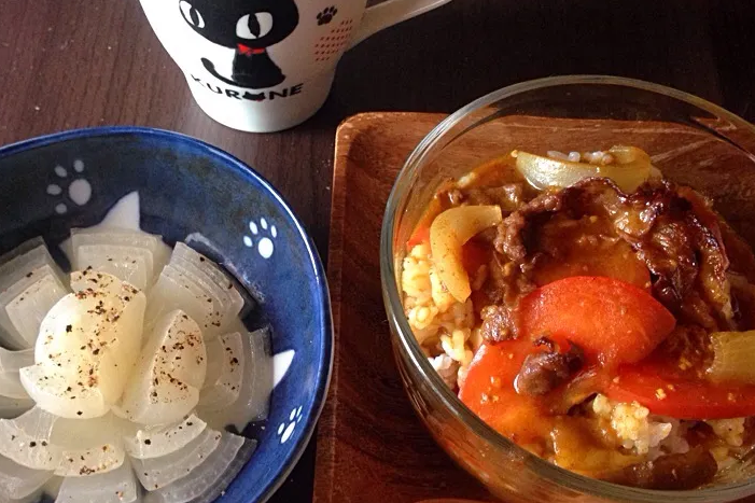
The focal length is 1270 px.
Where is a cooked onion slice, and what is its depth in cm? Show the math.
Pixel: (86, 348)
Opposite edges: (54, 414), (119, 281)
Size in the image = sqrt((119 - 54)^2 + (414 - 281)^2) = 148 px
Actual size ≈ 4.2 cm
Distance from the camera = focal length * actual size / size in the image = 1270 * 4.2 / 148 = 36.0 cm
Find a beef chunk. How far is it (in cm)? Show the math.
Pixel: (671, 471)
Opposite edges: (610, 479), (716, 464)
Size in the image = sqrt((716 - 610)^2 + (479 - 464)^2) = 107 px
Actual size ≈ 3.0 cm
Distance from the camera = focal length * actual size / size in the image = 1270 * 3.0 / 107 = 35.6 cm
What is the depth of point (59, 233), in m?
0.40
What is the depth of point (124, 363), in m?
0.37
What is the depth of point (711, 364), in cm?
35.2
